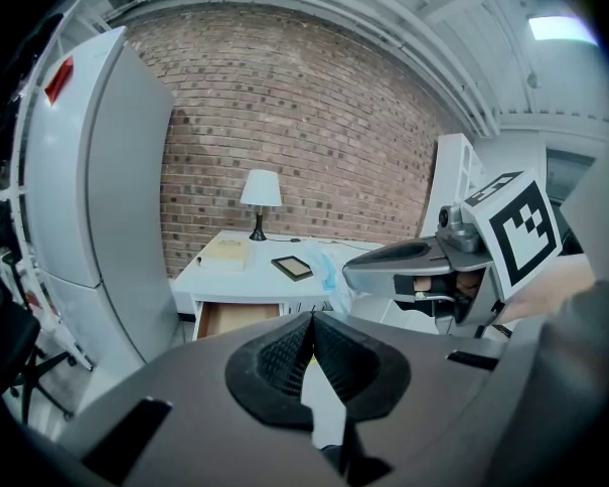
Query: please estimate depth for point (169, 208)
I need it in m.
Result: Depth: 0.736 m.
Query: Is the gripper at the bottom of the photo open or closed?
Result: Closed.
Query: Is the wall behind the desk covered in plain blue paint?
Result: No, it's brick.
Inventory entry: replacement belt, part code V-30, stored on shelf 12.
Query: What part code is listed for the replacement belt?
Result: The part code listed is V-30.
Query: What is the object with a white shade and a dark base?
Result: A table lamp.
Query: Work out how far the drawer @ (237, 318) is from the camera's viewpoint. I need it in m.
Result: That's 0.552 m.
